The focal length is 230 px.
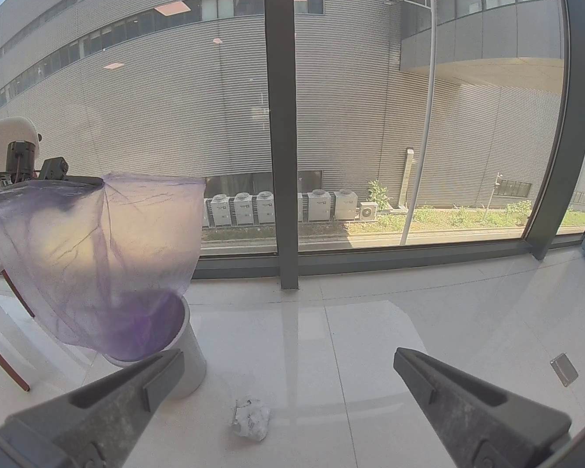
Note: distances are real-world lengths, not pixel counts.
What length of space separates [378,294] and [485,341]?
1.388 feet

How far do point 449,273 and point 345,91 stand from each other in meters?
0.856

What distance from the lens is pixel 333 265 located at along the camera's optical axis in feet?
2.974

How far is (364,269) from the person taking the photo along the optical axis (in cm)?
91.9

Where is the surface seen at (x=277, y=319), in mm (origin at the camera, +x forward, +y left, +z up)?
(727, 50, -284)

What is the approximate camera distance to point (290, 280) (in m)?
0.812

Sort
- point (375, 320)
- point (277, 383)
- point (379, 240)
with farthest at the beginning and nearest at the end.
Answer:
point (379, 240) → point (375, 320) → point (277, 383)

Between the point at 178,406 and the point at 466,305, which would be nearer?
the point at 178,406

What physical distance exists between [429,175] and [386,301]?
540 millimetres

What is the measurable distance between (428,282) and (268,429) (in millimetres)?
793

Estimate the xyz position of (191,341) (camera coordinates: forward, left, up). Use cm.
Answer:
(45.5, 22.8, -24.1)

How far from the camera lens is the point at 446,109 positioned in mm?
713

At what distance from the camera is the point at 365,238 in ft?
3.175

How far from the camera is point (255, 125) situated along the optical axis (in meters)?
0.718

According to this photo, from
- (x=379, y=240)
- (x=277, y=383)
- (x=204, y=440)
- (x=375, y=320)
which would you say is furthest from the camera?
(x=379, y=240)

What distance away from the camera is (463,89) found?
0.674m

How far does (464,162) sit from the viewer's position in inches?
31.85

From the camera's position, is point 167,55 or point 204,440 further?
point 167,55

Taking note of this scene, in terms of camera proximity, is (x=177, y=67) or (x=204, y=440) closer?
(x=204, y=440)

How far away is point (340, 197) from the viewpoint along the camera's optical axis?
2.869ft

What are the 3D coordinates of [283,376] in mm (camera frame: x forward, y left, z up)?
(554, 25, -386)

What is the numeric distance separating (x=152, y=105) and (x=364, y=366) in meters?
1.089

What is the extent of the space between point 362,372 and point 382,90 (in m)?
0.892
